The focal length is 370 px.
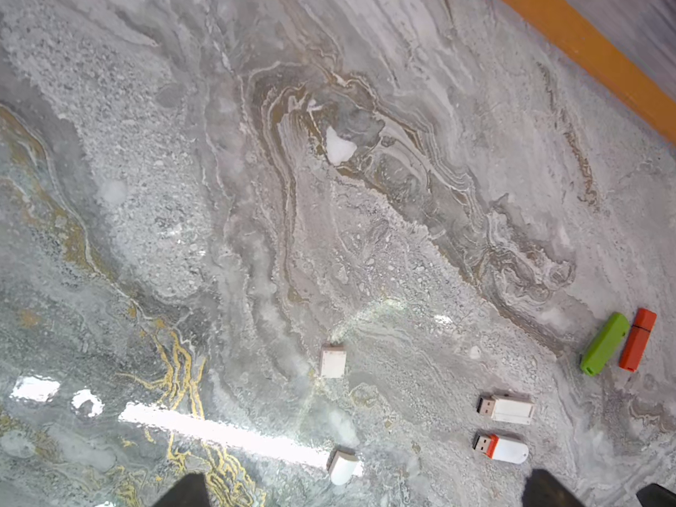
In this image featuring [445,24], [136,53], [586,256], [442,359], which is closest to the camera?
[136,53]

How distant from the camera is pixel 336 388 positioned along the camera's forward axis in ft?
0.834

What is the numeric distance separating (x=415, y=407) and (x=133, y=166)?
0.764 ft

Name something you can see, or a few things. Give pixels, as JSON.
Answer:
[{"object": "orange band", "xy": [492, 446]}]

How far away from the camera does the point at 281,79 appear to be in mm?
224

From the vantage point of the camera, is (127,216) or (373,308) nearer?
(127,216)

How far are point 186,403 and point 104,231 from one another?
103 mm

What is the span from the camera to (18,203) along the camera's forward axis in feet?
0.652

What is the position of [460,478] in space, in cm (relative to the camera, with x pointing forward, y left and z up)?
(29.1, -10.2, -17.4)

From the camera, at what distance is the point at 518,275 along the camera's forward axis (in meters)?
0.285

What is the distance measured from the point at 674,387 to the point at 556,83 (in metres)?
0.318

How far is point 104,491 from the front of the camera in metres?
0.223

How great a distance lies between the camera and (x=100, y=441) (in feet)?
0.720

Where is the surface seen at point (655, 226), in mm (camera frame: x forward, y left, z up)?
(319, -289, 23)

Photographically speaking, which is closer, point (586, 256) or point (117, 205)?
point (117, 205)

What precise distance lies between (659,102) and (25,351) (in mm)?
441

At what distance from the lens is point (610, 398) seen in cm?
32.9

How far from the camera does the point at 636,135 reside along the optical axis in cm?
30.1
